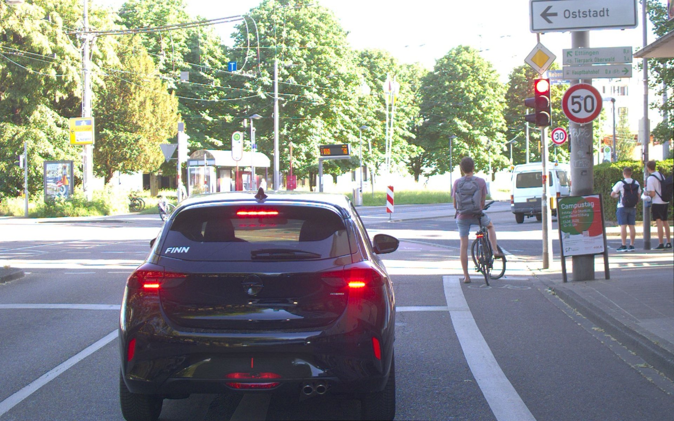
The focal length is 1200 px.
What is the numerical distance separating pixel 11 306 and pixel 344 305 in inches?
333

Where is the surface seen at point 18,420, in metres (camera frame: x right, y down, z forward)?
(-1.99, 1.34, 7.57)

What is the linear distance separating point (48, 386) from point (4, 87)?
5445 centimetres

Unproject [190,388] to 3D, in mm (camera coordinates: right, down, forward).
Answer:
(-831, 1044, 6913)

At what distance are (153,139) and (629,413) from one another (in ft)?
187

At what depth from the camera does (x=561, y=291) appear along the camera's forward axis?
16.7 metres

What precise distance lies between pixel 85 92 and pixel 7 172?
22.7 ft

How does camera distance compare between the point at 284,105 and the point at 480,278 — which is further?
the point at 284,105

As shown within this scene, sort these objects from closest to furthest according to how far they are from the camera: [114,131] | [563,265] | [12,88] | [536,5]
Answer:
1. [536,5]
2. [563,265]
3. [114,131]
4. [12,88]

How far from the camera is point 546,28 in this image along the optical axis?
1747 centimetres

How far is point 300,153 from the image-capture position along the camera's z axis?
76080 mm

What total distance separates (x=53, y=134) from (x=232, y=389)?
2147 inches

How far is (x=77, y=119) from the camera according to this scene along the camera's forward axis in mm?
61275

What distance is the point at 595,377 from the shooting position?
30.8 ft

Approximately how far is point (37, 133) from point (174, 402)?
54.3 meters

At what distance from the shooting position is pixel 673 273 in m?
18.5

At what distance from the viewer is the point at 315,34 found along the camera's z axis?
244 ft

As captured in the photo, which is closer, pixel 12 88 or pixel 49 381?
pixel 49 381

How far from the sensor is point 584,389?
354 inches

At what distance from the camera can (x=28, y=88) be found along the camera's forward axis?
2332 inches

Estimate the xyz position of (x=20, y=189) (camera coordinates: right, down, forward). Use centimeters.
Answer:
(-1612, -87, 6163)

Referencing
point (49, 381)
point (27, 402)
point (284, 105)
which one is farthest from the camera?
point (284, 105)
